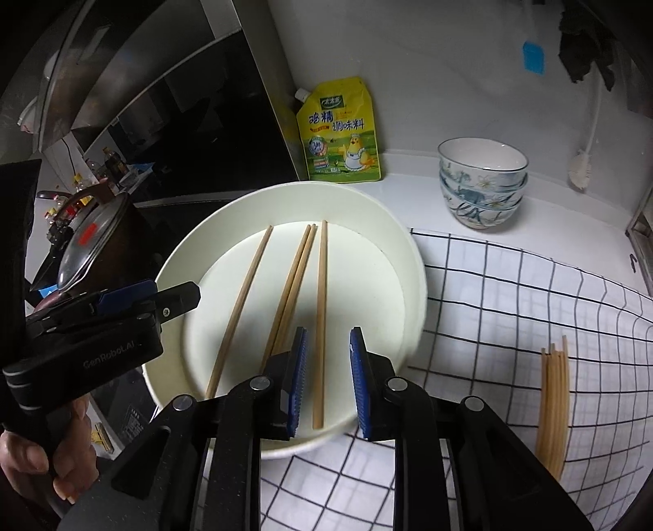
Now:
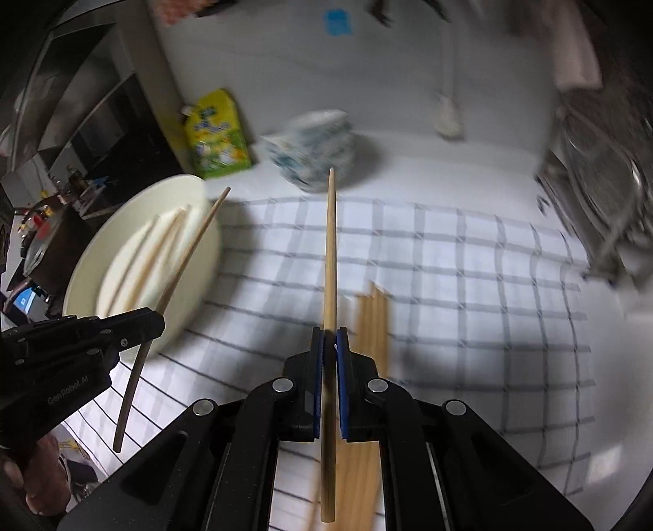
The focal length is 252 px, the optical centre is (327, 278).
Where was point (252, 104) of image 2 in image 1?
[394, 106]
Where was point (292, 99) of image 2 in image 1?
[445, 114]
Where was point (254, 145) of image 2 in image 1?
[385, 153]
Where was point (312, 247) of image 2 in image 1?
[499, 301]
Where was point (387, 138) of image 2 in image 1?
[528, 178]
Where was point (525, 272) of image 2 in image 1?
[629, 331]
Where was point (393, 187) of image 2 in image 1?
[541, 235]
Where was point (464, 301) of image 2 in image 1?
[600, 358]
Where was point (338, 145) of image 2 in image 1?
[522, 192]
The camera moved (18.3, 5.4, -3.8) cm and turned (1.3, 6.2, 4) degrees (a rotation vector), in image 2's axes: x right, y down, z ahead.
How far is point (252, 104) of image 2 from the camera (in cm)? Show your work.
In image 1: (394, 106)
Lens distortion: too large to triangulate
Estimated depth ≈ 35.6 cm
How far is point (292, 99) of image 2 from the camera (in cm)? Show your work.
In image 1: (445, 114)
Lens distortion: too large to triangulate
Estimated depth ≈ 34.0 cm
